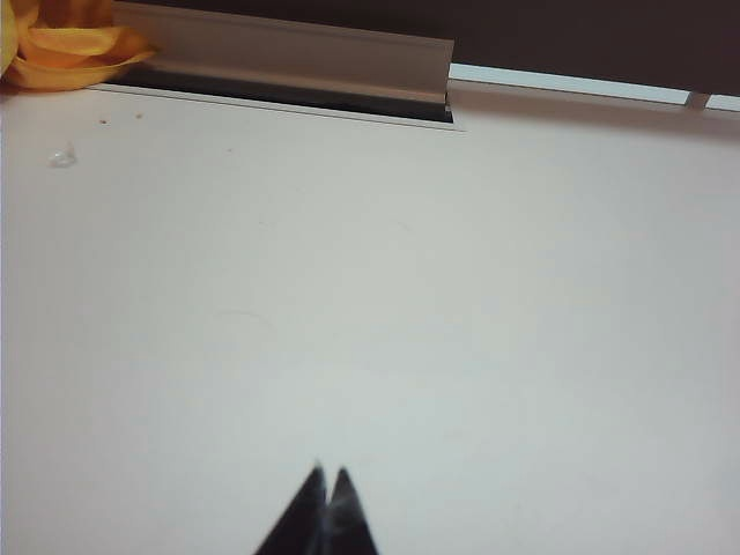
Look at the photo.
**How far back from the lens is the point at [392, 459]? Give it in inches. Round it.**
roughly 9 in

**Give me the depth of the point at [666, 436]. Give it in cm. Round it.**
roughly 25 cm

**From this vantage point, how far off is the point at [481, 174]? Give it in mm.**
roughly 450 mm

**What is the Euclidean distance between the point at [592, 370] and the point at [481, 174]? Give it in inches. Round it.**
roughly 9 in

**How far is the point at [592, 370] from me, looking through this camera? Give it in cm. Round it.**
roughly 28 cm

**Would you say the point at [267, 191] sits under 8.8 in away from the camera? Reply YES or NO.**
NO

